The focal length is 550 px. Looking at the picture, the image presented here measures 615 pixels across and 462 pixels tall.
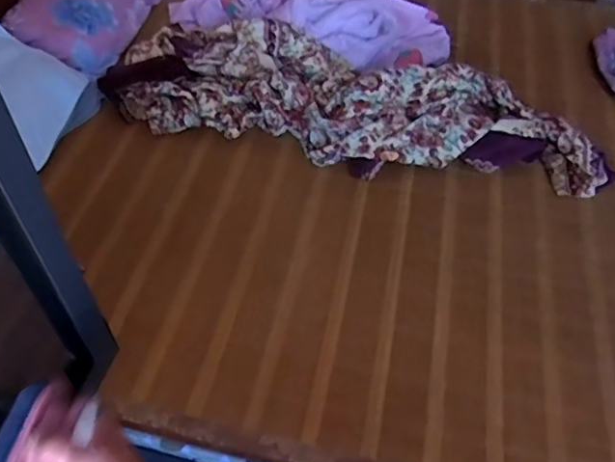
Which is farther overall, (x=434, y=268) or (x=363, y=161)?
(x=363, y=161)

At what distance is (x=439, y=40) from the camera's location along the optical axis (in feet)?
5.463

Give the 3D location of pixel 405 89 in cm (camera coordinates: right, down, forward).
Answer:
(25.4, -36.6, 143.4)

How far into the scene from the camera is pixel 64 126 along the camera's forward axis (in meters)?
1.393

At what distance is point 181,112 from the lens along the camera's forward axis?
4.670 feet

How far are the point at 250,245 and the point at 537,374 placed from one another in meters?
0.654

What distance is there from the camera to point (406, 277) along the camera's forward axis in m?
1.180

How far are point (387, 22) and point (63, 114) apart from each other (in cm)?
97.9

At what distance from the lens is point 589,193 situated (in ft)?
4.487

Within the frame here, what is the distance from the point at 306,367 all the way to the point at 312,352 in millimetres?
34

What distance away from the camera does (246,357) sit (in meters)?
1.088

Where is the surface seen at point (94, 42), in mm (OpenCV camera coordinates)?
(-617, -544, 1573)

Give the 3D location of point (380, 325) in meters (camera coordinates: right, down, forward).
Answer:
(0.145, 0.187, 1.103)

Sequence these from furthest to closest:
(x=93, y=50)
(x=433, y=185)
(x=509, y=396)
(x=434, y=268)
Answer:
1. (x=93, y=50)
2. (x=433, y=185)
3. (x=434, y=268)
4. (x=509, y=396)

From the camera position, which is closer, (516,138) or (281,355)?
(281,355)

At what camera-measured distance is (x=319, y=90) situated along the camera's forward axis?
4.853ft

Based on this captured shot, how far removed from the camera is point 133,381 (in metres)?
1.032

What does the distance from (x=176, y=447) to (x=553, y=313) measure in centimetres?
78.2

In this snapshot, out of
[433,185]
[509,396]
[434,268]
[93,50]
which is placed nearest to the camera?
[509,396]

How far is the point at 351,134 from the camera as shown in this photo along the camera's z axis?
1.382m

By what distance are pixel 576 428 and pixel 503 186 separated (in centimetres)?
57.0

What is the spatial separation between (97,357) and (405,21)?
4.962 ft

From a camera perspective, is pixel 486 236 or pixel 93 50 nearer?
pixel 486 236
